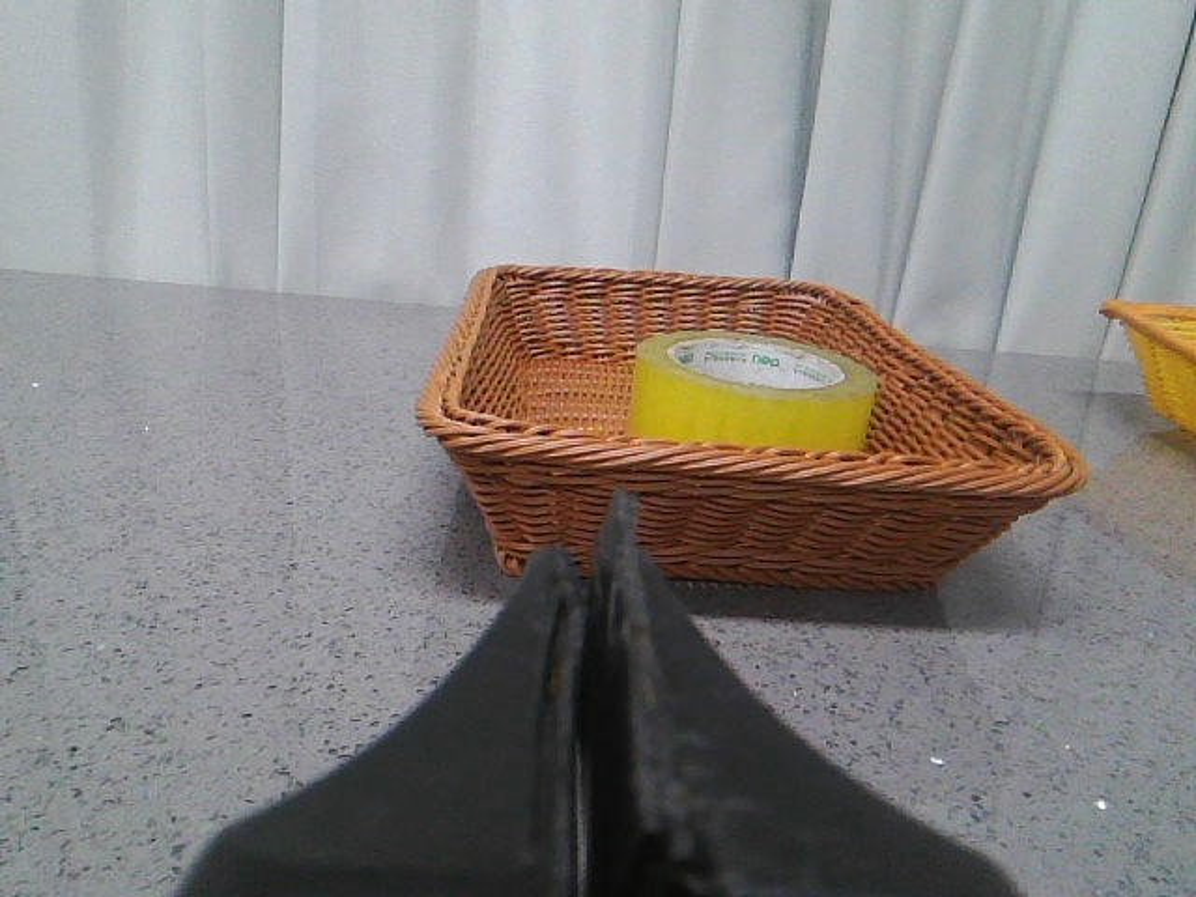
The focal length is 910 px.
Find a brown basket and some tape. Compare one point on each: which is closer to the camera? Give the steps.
Brown basket: at (563, 440), depth ~ 29.8 cm
Tape: at (754, 389), depth ~ 38.4 cm
Depths: 29.8 < 38.4
Closer: brown basket
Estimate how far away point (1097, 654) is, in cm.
33.2
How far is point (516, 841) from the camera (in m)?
0.058
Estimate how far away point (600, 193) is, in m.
0.757
